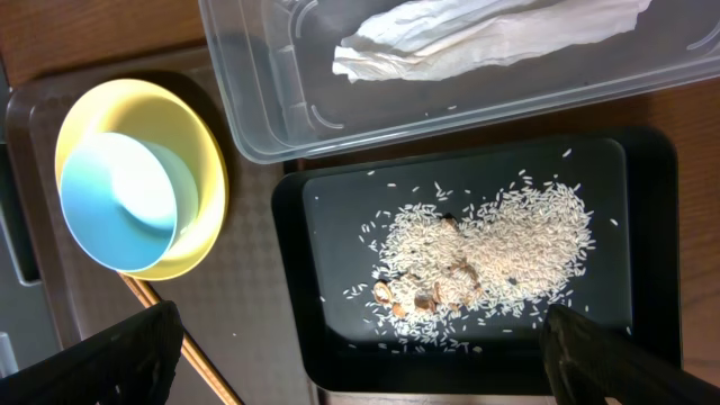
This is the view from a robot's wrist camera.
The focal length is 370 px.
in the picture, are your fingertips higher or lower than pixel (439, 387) higher
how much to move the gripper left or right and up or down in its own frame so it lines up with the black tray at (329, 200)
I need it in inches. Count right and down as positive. -1.0, 2.3
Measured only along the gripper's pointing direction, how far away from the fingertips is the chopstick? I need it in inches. 9.1
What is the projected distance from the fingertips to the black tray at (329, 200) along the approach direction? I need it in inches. 8.4
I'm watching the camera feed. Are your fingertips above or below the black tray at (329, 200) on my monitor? below
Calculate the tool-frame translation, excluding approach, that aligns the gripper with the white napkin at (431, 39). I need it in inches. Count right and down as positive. 2.0, -2.7
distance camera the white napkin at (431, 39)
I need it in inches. 9.9
